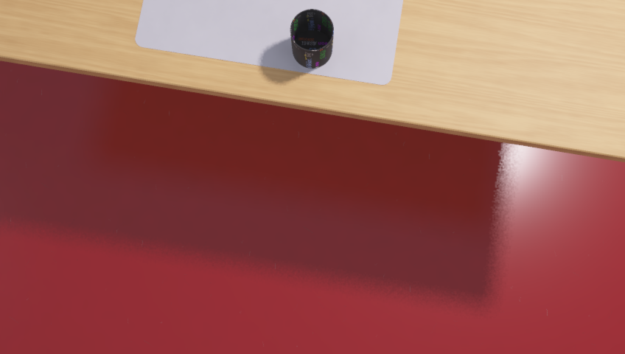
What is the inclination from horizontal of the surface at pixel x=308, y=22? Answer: 90 degrees
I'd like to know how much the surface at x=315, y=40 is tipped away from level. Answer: 0 degrees
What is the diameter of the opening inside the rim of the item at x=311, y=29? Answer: 6.5 cm
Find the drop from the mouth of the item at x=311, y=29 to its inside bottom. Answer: 8.3 cm
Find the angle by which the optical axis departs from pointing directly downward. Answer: 9 degrees
